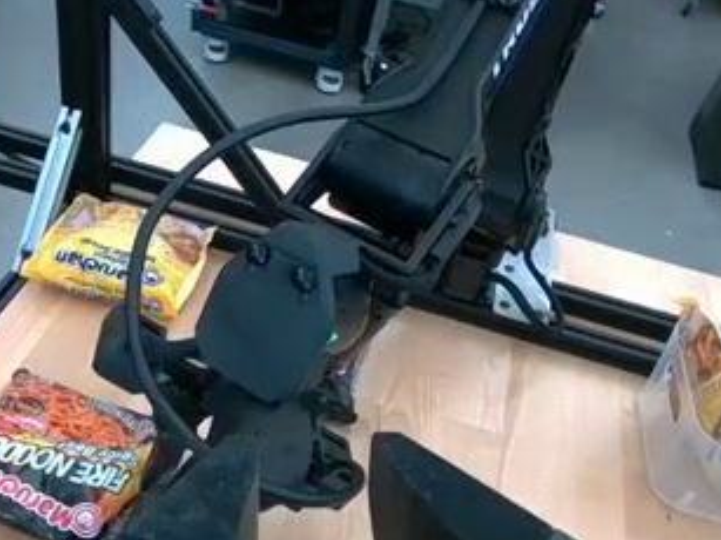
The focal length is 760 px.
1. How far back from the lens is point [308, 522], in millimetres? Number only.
510
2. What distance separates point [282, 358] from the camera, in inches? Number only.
12.7
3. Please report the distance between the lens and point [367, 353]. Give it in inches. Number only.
25.6
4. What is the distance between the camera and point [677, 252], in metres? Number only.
2.480
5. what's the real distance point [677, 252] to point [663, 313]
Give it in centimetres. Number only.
186.2
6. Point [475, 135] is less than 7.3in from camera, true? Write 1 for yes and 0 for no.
0
